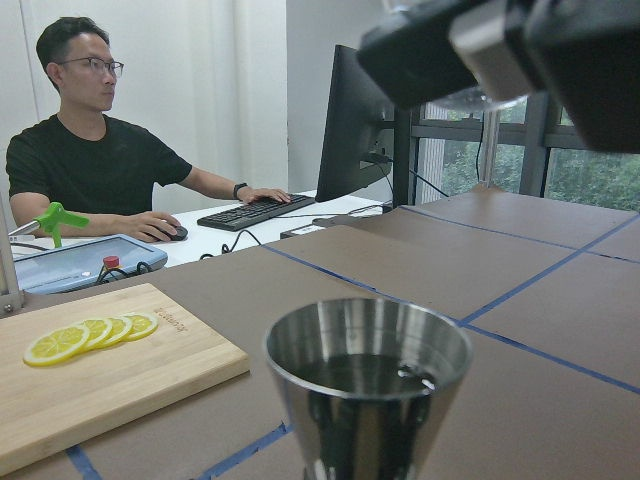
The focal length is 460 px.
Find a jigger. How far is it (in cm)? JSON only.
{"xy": [370, 370], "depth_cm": 16.3}
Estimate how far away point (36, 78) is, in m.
2.155
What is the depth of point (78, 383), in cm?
39.6
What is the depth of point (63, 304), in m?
0.545
